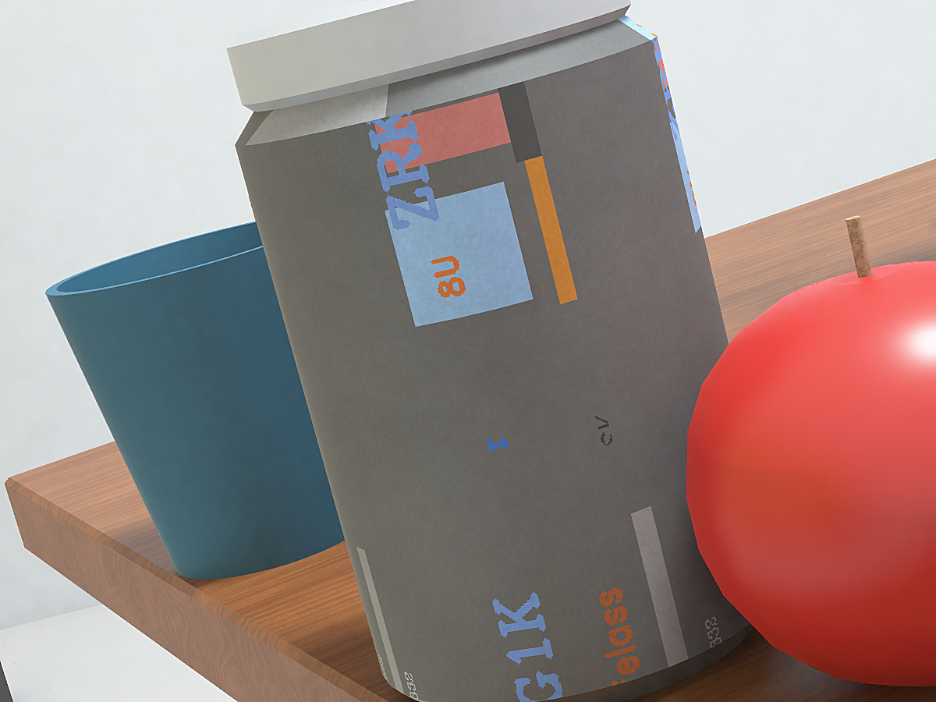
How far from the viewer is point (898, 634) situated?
299 mm

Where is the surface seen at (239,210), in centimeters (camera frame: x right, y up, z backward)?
(-33.0, 20.4, -272.5)

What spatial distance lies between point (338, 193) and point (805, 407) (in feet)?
0.301

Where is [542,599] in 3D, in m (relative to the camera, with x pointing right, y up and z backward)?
(0.014, -0.045, -0.342)

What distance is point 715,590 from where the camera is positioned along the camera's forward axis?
0.351m

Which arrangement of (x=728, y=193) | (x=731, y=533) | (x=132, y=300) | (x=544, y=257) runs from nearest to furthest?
1. (x=731, y=533)
2. (x=544, y=257)
3. (x=132, y=300)
4. (x=728, y=193)

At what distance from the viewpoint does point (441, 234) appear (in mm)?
329

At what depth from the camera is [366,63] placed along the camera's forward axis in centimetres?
32.8

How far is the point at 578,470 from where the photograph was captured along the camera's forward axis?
33.7 cm

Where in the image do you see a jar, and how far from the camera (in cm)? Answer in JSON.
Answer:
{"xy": [495, 335], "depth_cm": 33.2}

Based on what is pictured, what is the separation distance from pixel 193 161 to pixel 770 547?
8.093 feet

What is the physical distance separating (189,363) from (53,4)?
7.546ft

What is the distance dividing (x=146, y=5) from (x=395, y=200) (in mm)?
2424

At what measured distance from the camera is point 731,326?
64.4 cm

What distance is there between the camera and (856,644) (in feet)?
0.996

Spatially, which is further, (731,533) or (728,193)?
(728,193)

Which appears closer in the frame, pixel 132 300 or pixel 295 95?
pixel 295 95

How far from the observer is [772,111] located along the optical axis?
271.2cm
